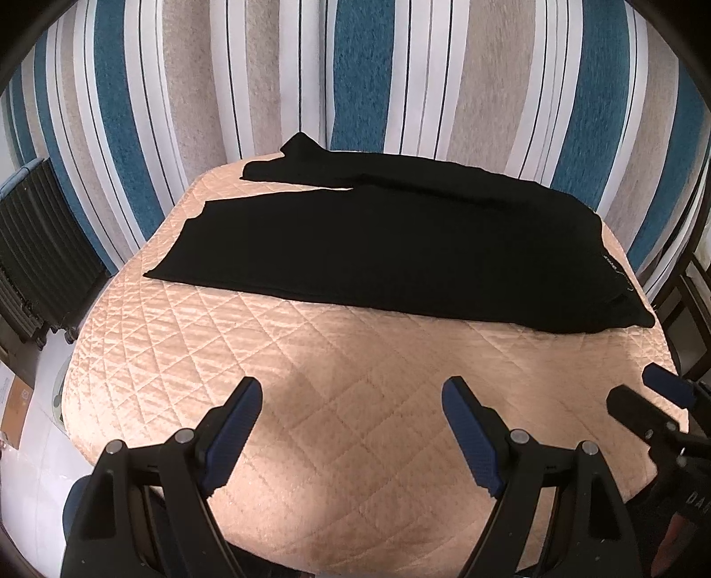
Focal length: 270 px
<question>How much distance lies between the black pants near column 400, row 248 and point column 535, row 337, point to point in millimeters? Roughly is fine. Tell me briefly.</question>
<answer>They're about 141 mm apart.</answer>
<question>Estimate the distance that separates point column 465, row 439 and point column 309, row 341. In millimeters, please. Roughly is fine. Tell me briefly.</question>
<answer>About 120 mm, straight-line.</answer>
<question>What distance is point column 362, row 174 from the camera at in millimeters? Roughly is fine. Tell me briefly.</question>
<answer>Around 318 mm.</answer>
